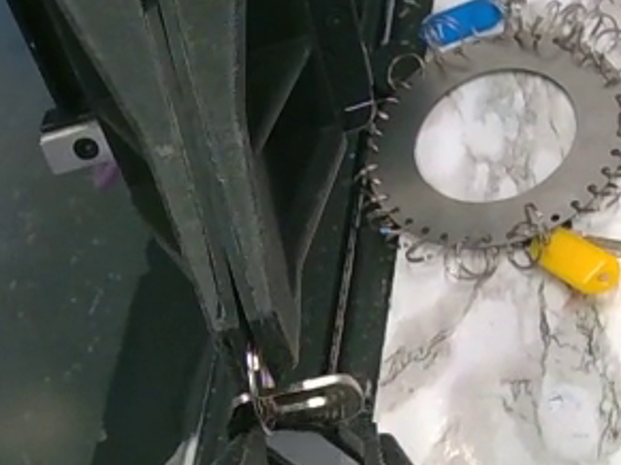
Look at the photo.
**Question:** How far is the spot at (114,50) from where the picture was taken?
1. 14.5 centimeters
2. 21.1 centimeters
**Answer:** 1.

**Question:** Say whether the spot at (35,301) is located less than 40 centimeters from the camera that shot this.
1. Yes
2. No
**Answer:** 2.

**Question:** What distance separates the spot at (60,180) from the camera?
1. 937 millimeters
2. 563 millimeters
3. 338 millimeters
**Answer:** 2.

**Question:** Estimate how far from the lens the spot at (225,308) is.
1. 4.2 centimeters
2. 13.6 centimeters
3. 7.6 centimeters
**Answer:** 2.

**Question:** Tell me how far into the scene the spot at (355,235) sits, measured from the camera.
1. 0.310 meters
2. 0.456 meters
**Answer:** 2.

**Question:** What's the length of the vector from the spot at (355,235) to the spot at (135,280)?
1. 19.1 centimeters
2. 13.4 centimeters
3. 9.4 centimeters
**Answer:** 2.

